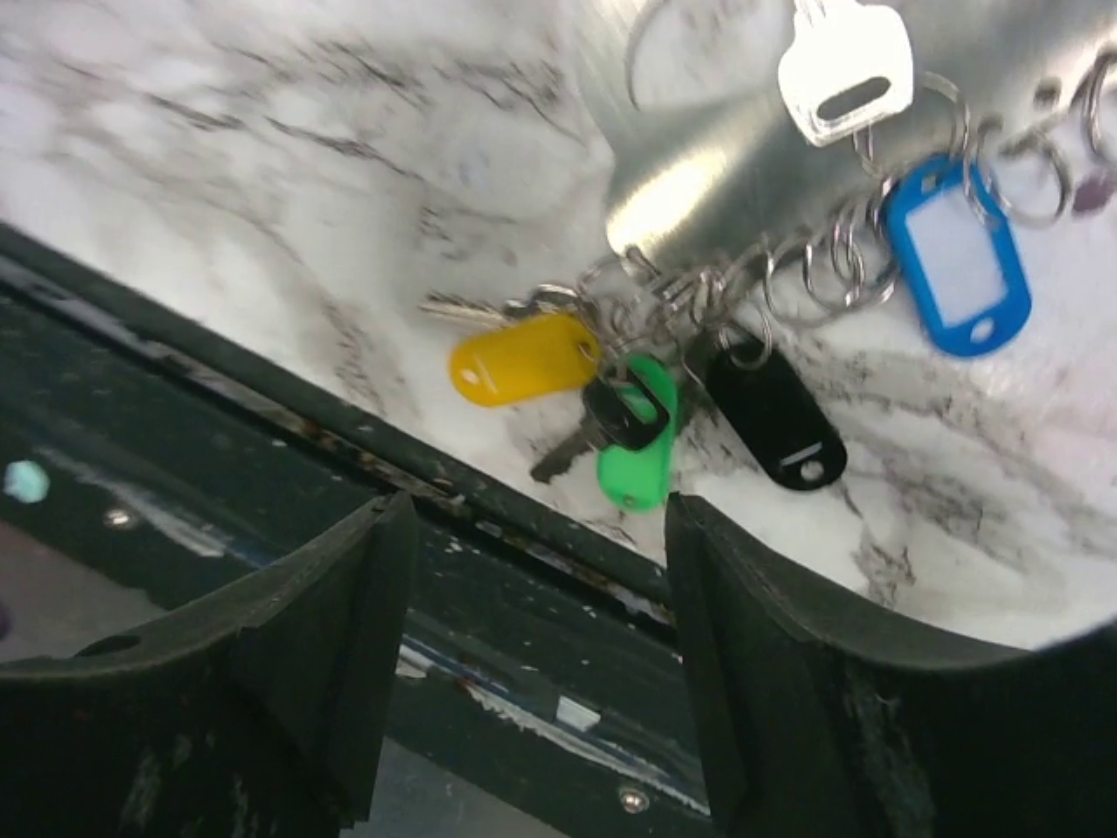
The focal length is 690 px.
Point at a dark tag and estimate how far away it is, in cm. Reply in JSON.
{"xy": [765, 402], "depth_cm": 17.9}
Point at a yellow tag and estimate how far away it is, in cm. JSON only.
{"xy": [548, 353], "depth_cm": 19.1}
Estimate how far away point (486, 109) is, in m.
0.170
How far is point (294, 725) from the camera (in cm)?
8.6
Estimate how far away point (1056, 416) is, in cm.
16.2
